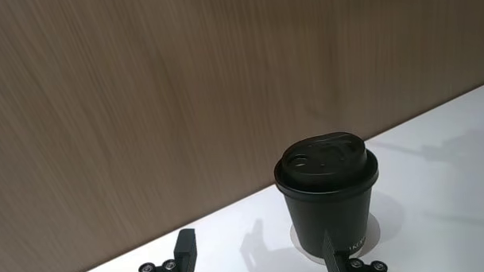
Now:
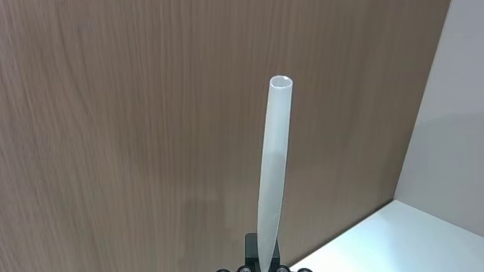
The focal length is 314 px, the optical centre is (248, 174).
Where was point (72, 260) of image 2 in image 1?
[149, 82]
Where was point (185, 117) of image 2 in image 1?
out of view
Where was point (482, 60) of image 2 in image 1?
out of view
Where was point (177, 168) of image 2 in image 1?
out of view
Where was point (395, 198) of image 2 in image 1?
out of view
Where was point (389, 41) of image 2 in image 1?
out of view
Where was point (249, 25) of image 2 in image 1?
out of view
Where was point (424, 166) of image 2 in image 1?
out of view
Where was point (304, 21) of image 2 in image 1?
out of view
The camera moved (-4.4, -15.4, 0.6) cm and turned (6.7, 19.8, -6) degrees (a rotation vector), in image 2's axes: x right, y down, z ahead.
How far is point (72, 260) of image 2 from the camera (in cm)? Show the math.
Match in image 1: (149, 82)
Lens distortion: small
Without the rotation = (149, 82) rotated by (-6.7, -19.8, 6) degrees = (26, 90)
Parallax in y = 90 - 260 = -170 px
Pixels from centre = 90 - 174 = -84 px
Depth = (focal length * move down - pixels from centre * move ahead) / parallax = (314 * (-15.4) - (-84) * 0.6) / (-170) = (-4835.6 - (-50.4)) / (-170) = -4785.2 / (-170) = 28.1 cm
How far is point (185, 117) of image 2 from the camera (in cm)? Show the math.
Match in image 1: out of view, so can't triangulate
Depth by eye: about 30.5 cm
